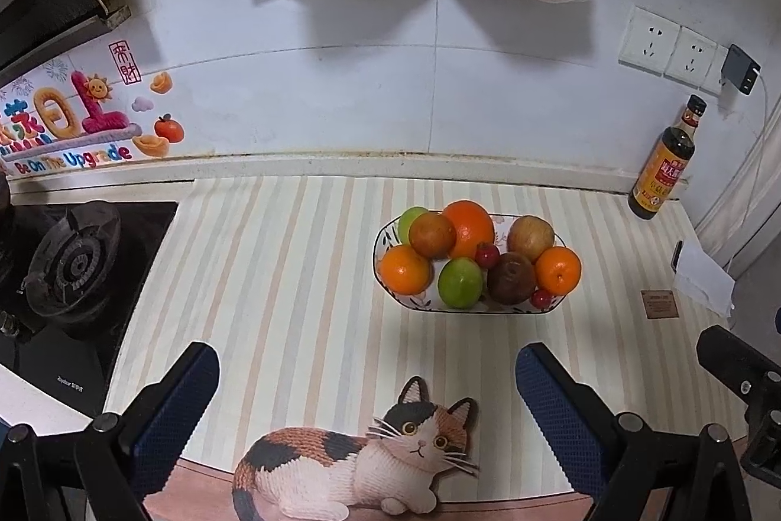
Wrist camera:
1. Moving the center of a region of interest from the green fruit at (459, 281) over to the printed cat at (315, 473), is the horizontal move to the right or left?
left
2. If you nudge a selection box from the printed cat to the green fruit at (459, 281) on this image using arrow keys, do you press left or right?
right
